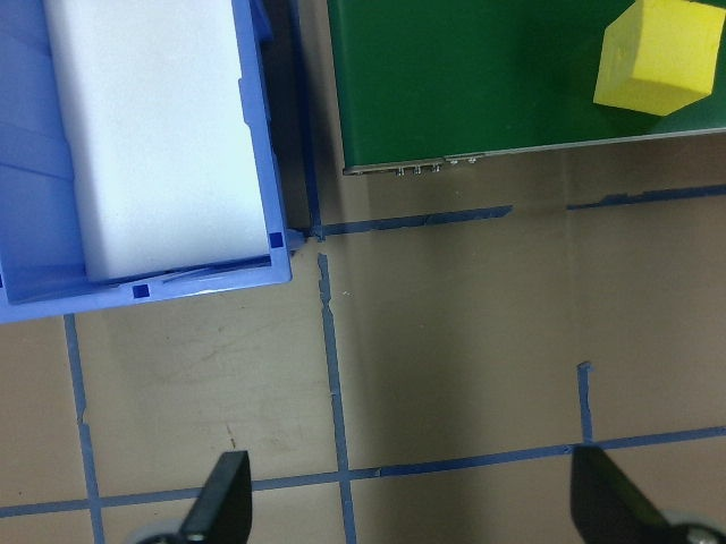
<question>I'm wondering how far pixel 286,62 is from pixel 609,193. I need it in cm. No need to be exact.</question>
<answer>32</answer>
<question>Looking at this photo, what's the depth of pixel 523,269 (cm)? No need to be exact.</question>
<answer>49</answer>
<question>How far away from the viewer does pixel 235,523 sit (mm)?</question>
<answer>126</answer>
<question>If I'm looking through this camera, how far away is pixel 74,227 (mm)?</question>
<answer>443</answer>
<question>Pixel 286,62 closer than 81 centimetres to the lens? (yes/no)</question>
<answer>yes</answer>
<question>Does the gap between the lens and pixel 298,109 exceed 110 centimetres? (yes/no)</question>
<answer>no</answer>
